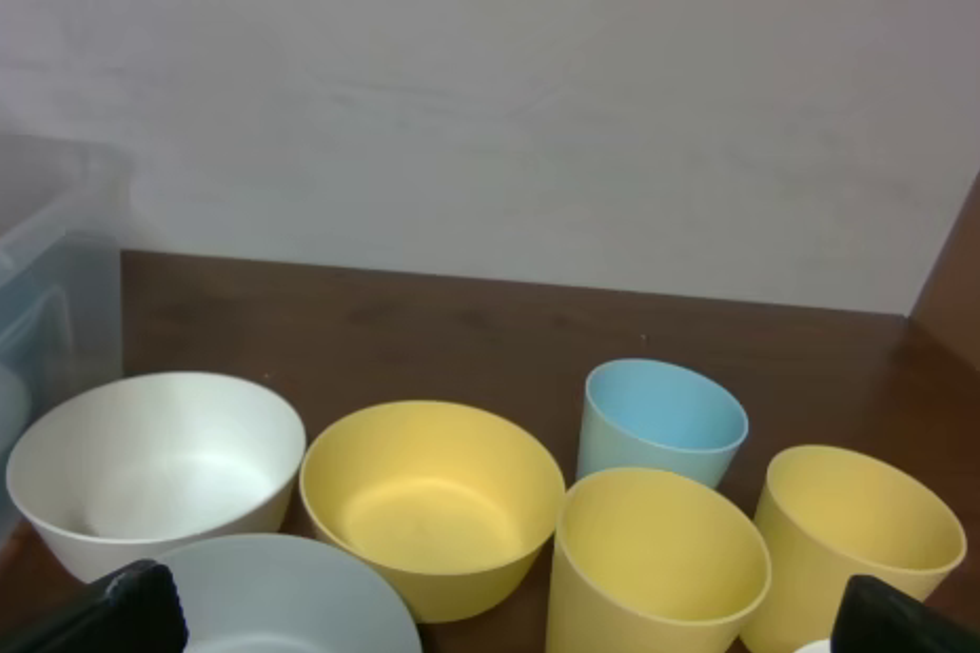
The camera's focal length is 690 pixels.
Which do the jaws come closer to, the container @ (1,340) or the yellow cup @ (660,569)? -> the yellow cup
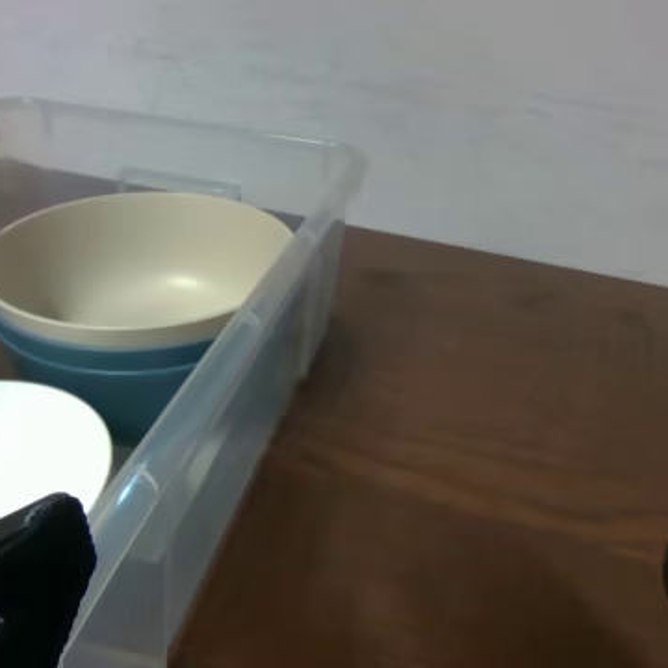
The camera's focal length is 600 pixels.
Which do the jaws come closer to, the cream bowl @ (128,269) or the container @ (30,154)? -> the cream bowl
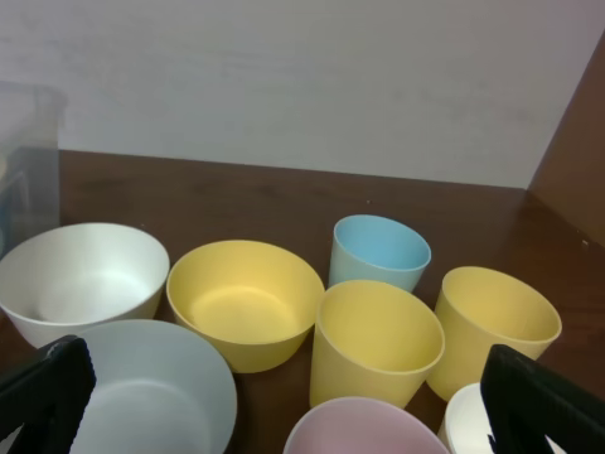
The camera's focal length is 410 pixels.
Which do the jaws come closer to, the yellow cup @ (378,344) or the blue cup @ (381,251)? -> the yellow cup
